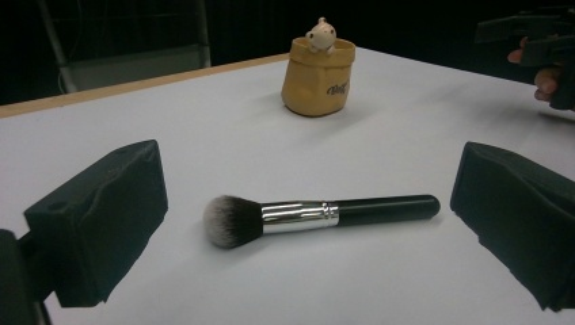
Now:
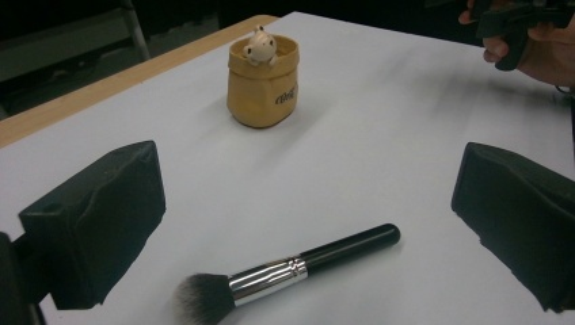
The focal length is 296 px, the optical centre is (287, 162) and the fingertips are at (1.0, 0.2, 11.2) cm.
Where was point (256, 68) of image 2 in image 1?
[315, 55]
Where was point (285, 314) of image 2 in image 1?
[310, 251]
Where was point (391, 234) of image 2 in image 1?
[430, 203]
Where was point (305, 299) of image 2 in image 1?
[333, 244]
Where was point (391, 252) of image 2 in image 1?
[428, 223]
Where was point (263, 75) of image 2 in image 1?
[320, 62]
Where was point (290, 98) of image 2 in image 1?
[341, 92]
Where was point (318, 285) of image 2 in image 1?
[347, 235]
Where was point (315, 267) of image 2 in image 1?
[347, 215]
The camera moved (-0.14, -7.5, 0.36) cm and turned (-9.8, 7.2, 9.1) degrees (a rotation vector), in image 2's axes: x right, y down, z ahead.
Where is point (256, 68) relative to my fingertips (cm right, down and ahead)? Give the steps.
In image 1: (315, 55)
Lens distortion: small
Corrected for the turn = (315, 55) rotated by (9.8, -7.2, -9.1) degrees = (256, -7)
Shift in y = -7 − 68 = -75 px
Pixels from centre = -7 − 162 = -169 px
Depth = (focal length × move down − pixels from centre × move ahead) ÷ shift = (296 × (-7.5) − (-169) × 0.36) ÷ (-75) = (-2220 − (-60.84)) ÷ (-75) = -2159.16 ÷ (-75) = 28.8 cm
Right of the camera ≈ -3.0 cm
Down from the camera ≈ -9.3 cm
From the fingertips = (right, down, depth) − fingertips = (-3.0, -9.3, 28.8) − (1.0, 0.2, 11.2) = (-4.0, -9.5, 17.6) cm
Would closing now pinch that exact spot? no
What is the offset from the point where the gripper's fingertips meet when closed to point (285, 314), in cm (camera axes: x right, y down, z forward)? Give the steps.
In image 1: (310, 251)
Lens distortion: small
Corrected for the turn = (310, 251) rotated by (9.8, -7.2, -9.1) degrees = (282, 196)
Shift in y = 196 − 314 = -118 px
Pixels from centre = 196 − 162 = 34 px
Depth = (focal length × move down − pixels from centre × move ahead) ÷ shift = (296 × (-7.5) − 34 × 0.36) ÷ (-118) = (-2220 − 12.24) ÷ (-118) = -2232.24 ÷ (-118) = 18.9 cm
Right of the camera = (x − centre x) × depth ÷ focal length = (285 − 287) × 18.9 ÷ 296 = -0.1 cm
Down from the camera = (y − centre y) × depth ÷ focal length = (314 − 162) × 18.9 ÷ 296 = 9.7 cm
From the fingertips = (right, down, depth) − fingertips = (-0.1, 9.7, 18.9) − (1.0, 0.2, 11.2) = (-1.1, 9.5, 7.7) cm
Would closing now pinch that exact spot? no
